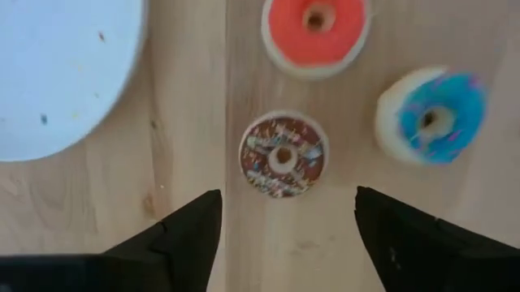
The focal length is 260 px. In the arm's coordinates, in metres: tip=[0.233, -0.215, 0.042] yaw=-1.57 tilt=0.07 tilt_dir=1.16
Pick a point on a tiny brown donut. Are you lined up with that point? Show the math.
Tiny brown donut: pixel (284, 144)
Going straight down, the gripper lands at: (285, 156)
Error right in the picture ≈ 0.000 m
Error up in the picture ≈ 0.007 m
Picture right, in the arm's axes = (cos(yaw), sin(yaw)) = (cos(-1.57), sin(-1.57)) = (0.001, -1.000)
Picture up, in the arm's axes = (-sin(yaw), cos(yaw)) = (1.000, 0.001)
Move = error right × picture right + error up × picture up = 0.000 × (0.001, -1.000) + 0.007 × (1.000, 0.001) = (0.007, 0.000) m
Goal = tip + move = (0.233, -0.215) + (0.007, 0.000) = (0.240, -0.215) m
Length of the move = √(0.007² + 0.000²) = 0.007 m
Lined up (within 0.02 m)? 0.007 < 0.02, so yes
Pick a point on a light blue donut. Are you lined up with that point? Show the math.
Light blue donut: pixel (453, 92)
Going straight down, the gripper lands at: (285, 156)
Error right in the picture ≈ 0.079 m
Error up in the picture ≈ 0.038 m
Picture right, in the arm's axes = (cos(yaw), sin(yaw)) = (cos(-1.57), sin(-1.57)) = (0.001, -1.000)
Picture up, in the arm's axes = (-sin(yaw), cos(yaw)) = (1.000, 0.001)
Move = error right × picture right + error up × picture up = 0.079 × (0.001, -1.000) + 0.038 × (1.000, 0.001) = (0.038, -0.079) m
Goal = tip + move = (0.233, -0.215) + (0.038, -0.079) = (0.271, -0.294) m
Length of the move = √(0.038² + (-0.079)²) = 0.088 m
Lined up (within 0.02 m)? 0.088 ≥ 0.02, so no
